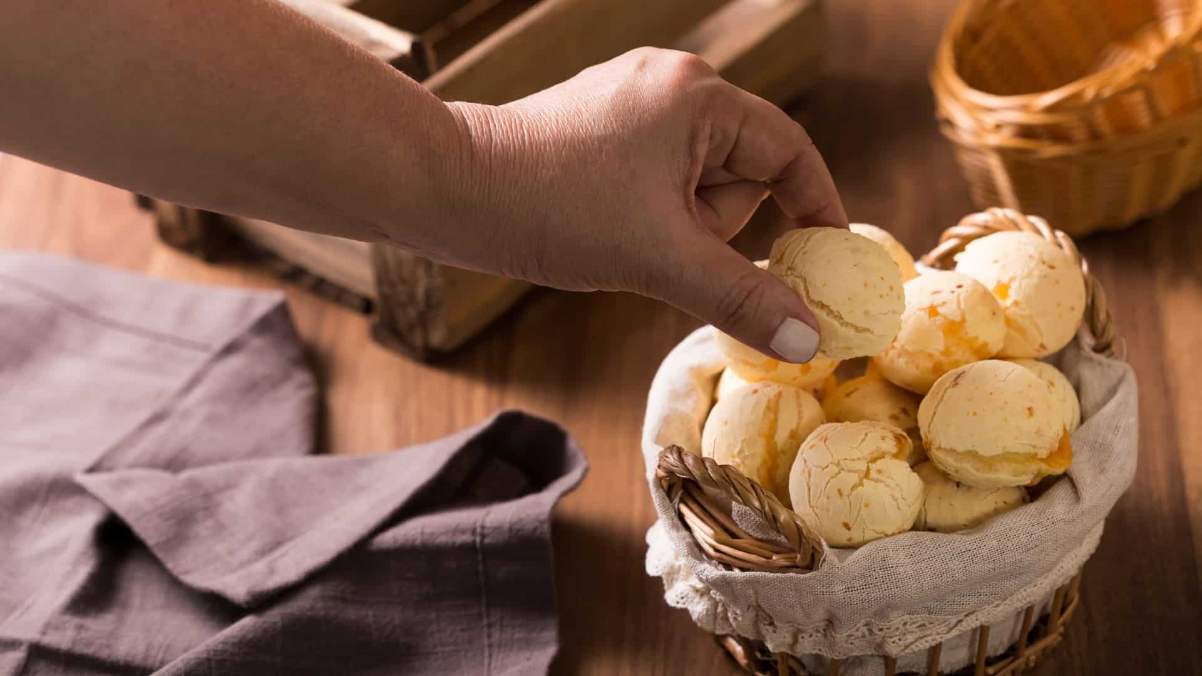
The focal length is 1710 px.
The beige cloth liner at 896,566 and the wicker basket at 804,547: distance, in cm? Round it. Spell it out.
Four centimetres.
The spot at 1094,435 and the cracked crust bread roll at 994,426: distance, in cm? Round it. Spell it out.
Five centimetres.
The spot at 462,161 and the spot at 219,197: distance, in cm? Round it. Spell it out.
Nine centimetres.
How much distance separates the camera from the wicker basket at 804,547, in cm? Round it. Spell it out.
Sixty-one centimetres.
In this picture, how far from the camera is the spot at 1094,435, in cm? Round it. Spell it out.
Sixty-six centimetres.
